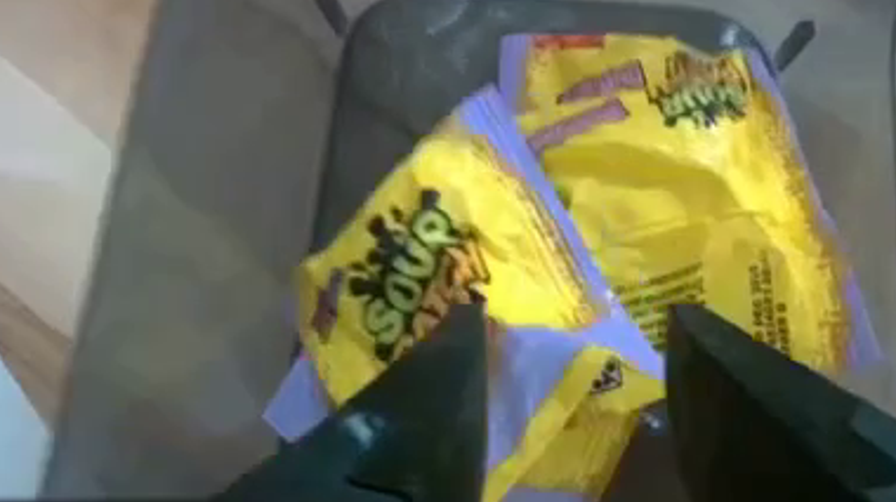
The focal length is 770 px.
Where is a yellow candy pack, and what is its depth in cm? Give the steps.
Location: (654, 123)
Opposite edges: (589, 244), (796, 147)
Size in the image = sqrt((796 - 589)^2 + (244 - 147)^2) = 229 px
True size ≈ 4.9 cm
Depth = focal length * true size / size in the image = 770 * 4.9 / 229 = 16.5 cm
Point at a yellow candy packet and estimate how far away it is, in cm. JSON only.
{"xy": [465, 239], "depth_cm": 15.2}
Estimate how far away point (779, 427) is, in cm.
7.3
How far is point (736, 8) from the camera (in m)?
0.217
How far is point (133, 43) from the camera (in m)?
0.218
